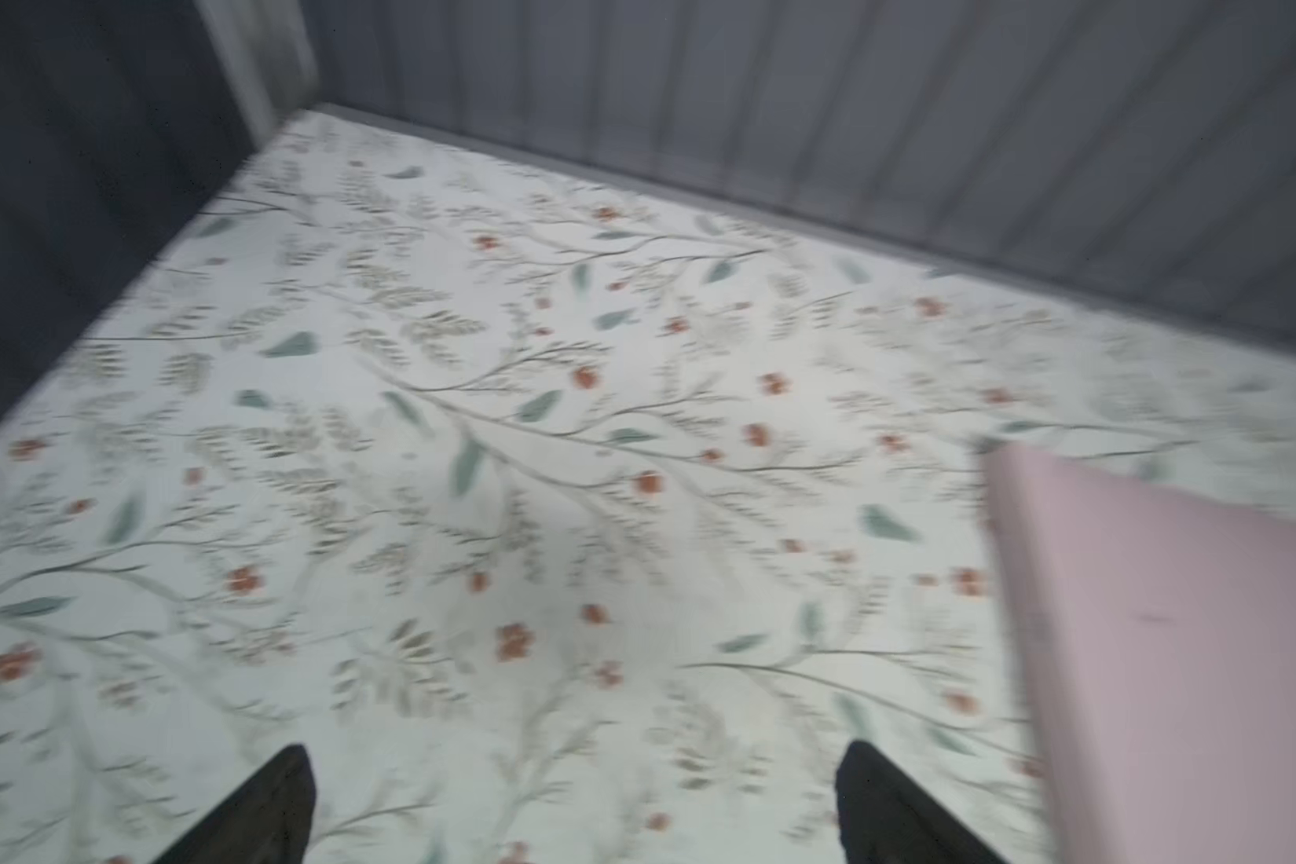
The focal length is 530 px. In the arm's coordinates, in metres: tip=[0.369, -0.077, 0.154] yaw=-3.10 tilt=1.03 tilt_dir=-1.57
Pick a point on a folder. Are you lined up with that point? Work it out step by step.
Folder: at (1166, 694)
Going straight down, the gripper lands at: (543, 806)
Offset right in the picture ≈ 0.300 m
Offset up in the picture ≈ 0.042 m
Picture right, in the arm's axes = (cos(yaw), sin(yaw)) = (cos(-3.10), sin(-3.10)) = (-0.999, -0.042)
Picture up, in the arm's axes = (-sin(yaw), cos(yaw)) = (0.042, -0.999)
Move = offset right × picture right + offset up × picture up = 0.300 × (-0.999, -0.042) + 0.042 × (0.042, -0.999) = (-0.298, -0.055) m
Target = tip + move = (0.369, -0.077) + (-0.298, -0.055) = (0.071, -0.132) m
Distance to move = √((-0.298)² + (-0.055)²) = 0.303 m
Lined up (within 0.02 m)? 0.303 ≥ 0.02, so no
